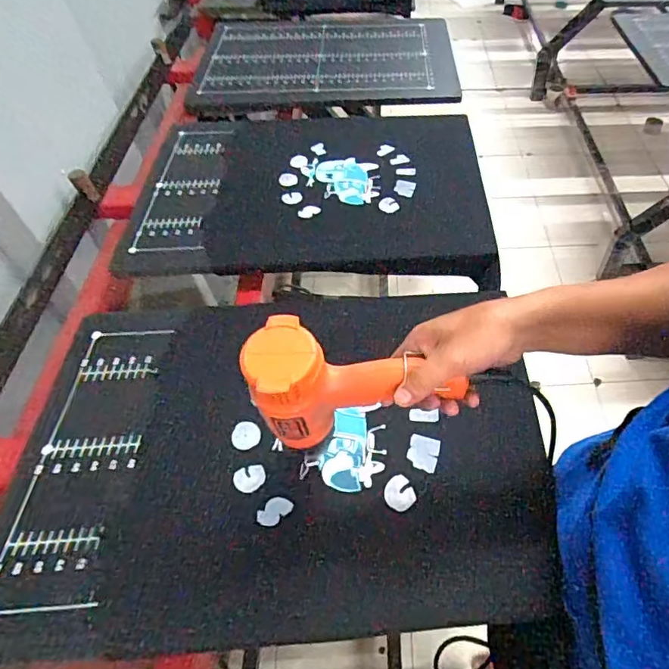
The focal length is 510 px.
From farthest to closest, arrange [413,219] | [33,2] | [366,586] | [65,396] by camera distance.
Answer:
[33,2], [413,219], [65,396], [366,586]

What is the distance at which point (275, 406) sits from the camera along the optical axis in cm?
43.1

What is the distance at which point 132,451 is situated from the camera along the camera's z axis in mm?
659

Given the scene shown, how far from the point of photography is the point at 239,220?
87.5cm

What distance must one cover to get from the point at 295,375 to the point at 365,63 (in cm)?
101.4

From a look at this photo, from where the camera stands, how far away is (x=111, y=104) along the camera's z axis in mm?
1097

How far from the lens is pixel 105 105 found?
43.24 inches

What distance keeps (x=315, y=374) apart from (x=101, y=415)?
386 millimetres

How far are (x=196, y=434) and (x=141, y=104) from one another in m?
0.827

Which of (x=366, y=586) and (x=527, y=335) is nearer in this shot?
(x=527, y=335)

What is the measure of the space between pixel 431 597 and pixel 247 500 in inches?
8.61

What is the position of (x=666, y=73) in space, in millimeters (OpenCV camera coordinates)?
(814, -645, 1063)

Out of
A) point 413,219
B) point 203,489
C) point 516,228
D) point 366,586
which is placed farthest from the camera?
point 516,228

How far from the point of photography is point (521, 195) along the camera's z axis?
2.177 m

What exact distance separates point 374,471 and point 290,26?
1.250 metres

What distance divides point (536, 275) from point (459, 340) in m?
1.858

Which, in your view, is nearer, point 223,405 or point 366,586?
point 366,586

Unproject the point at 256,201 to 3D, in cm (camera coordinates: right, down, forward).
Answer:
(-12.9, -23.4, 89.3)

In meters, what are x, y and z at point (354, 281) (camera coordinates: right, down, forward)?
(0.038, -0.090, 0.832)

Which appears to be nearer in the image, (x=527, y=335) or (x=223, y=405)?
(x=527, y=335)

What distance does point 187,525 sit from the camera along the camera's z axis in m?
0.597

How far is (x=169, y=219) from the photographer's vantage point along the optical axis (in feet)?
2.941

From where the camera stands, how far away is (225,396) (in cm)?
68.0
